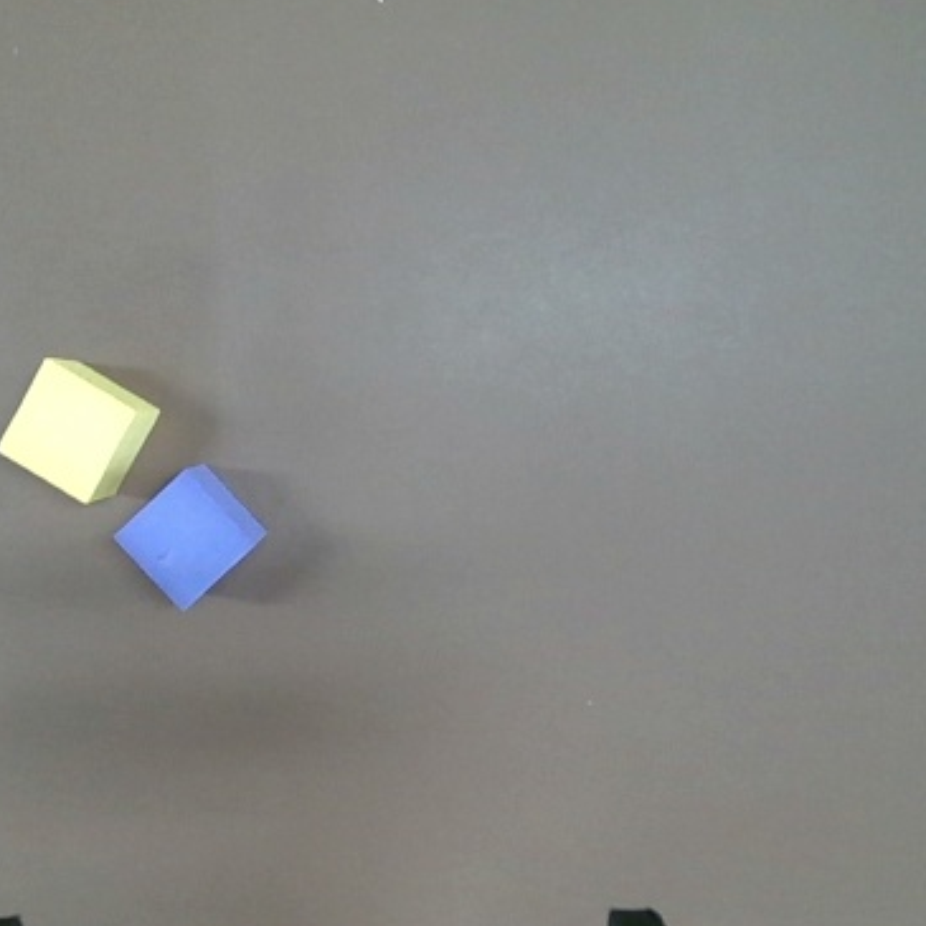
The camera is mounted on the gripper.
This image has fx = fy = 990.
Q1. Would the yellow cube at (77, 430) go between two walls 4 cm apart? Reply YES or NO.
A1. NO

Q2. Can you estimate how wide the purple block at (189, 536) actually is, in cm?
A2. The width of the purple block at (189, 536) is 6.7 cm.

Q3. What's the as-the-crow-flies distance from the purple block at (189, 536) to the yellow cube at (77, 430), in cm?
A3. The direct distance between the purple block at (189, 536) and the yellow cube at (77, 430) works out to 8.7 cm.

